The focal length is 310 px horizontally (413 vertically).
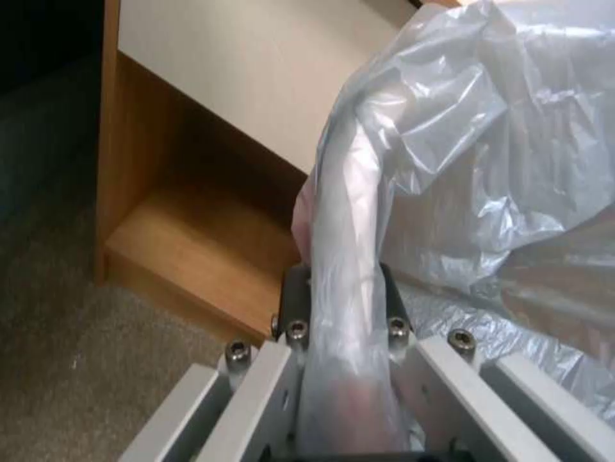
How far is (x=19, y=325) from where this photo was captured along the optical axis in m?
0.401

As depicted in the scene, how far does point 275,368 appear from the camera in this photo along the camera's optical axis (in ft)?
0.285

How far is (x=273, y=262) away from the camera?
56.6 cm

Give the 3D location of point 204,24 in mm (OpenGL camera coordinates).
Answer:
(-94, 146, -283)

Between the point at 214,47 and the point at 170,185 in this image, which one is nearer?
the point at 214,47

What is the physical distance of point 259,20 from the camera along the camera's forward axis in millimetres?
276

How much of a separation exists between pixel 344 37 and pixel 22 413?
473 mm

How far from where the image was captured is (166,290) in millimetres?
468

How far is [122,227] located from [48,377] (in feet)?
0.552

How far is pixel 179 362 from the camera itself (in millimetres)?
463

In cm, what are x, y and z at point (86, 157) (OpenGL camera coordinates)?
(-39.0, 10.4, -54.5)

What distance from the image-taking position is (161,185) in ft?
1.793

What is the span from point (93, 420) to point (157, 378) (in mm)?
80

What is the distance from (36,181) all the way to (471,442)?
0.603m

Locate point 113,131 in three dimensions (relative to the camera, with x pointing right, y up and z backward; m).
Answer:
(-0.224, 0.091, -0.357)

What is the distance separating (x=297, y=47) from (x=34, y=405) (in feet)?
1.414

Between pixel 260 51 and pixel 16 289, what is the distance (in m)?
0.416

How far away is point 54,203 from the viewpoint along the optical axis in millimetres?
489

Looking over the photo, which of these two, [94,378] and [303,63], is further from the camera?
[94,378]

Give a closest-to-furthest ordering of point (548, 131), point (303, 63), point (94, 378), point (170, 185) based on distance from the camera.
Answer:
point (548, 131) → point (303, 63) → point (94, 378) → point (170, 185)

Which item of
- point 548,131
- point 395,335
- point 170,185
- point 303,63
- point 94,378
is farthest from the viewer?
point 170,185

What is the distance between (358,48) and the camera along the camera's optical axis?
0.276 meters
